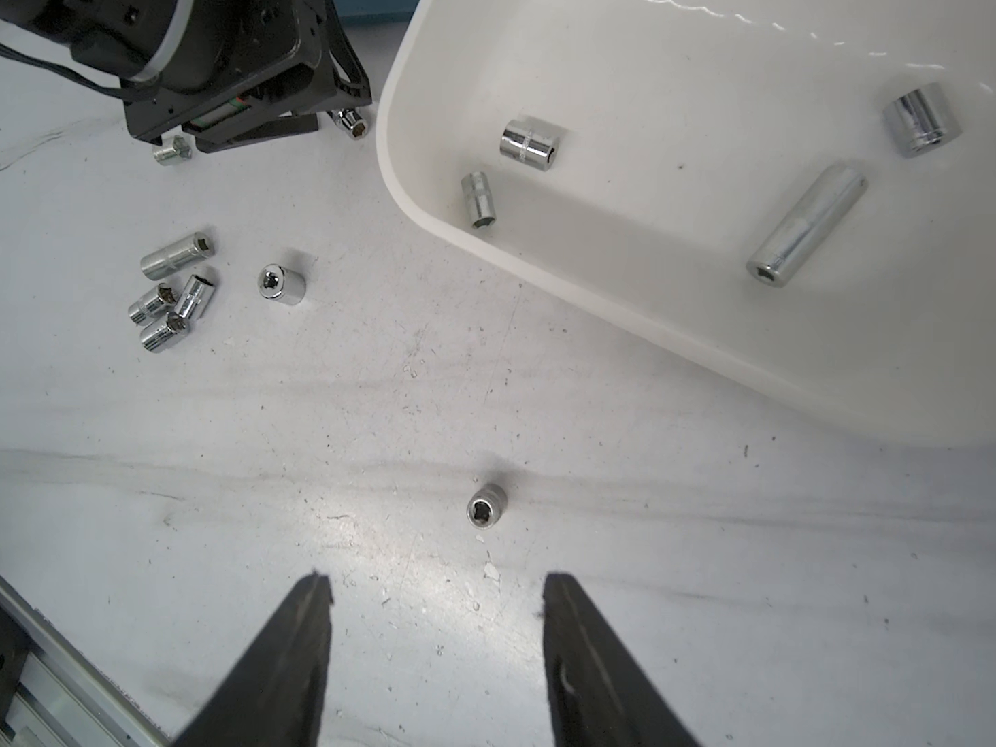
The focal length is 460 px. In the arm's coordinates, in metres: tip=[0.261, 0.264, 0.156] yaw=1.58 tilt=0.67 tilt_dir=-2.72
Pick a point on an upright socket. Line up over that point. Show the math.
Upright socket: at (486, 505)
Where the gripper would land: (526, 490)
Offset right in the image ≈ -0.016 m
Offset up in the image ≈ -0.005 m
Image right, in the arm's axes = (cos(yaw), sin(yaw)) = (cos(1.58), sin(1.58)) = (-0.009, 1.000)
Image up, in the arm's axes = (-sin(yaw), cos(yaw)) = (-1.000, -0.009)
Move = offset right · image right + offset up · image up = -0.016 · (-0.009, 1.000) + (-0.005) · (-1.000, -0.009) = (0.005, -0.016) m
Goal = tip + move = (0.261, 0.264) + (0.005, -0.016) = (0.266, 0.248) m
Distance to move = √(0.005² + (-0.016)²) = 0.017 m
Lined up to begin with (within 0.02 m)? 0.017 < 0.02, so yes
